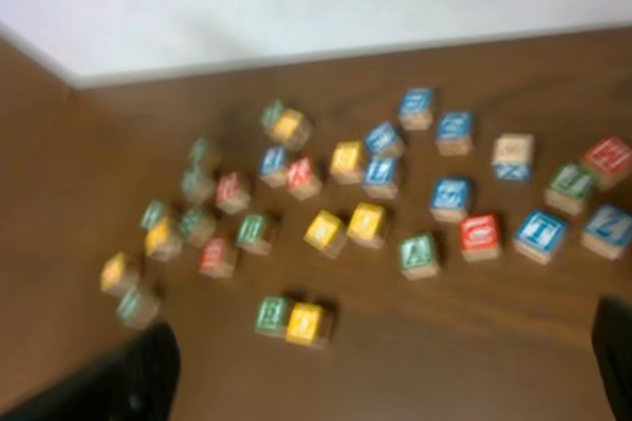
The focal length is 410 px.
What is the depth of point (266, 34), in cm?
60.8
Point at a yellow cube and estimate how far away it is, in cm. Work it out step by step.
Position in the image: (326, 233)
Edge pixels: (312, 224), (342, 242)
Span in pixels = sqrt((342 - 312)^2 + (242 - 224)^2) = 35 px
Actual span ≈ 3.8 cm
Depth = focal length * actual span / span in pixels = 410 * 3.8 / 35 = 44.5 cm
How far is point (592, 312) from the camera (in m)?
0.333
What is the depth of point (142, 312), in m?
0.493
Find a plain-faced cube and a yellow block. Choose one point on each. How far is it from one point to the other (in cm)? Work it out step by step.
Plain-faced cube: at (612, 225), depth ≈ 32.8 cm
Yellow block: at (306, 314), depth ≈ 39.6 cm
Gap in the image plane ≈ 27.2 cm
Depth gap = 39.6 - 32.8 = 6.8 cm
Distance = sqrt(gap in the image plane^2 + depth gap^2) = sqrt(27.2^2 + 6.8^2) = 28.0 cm
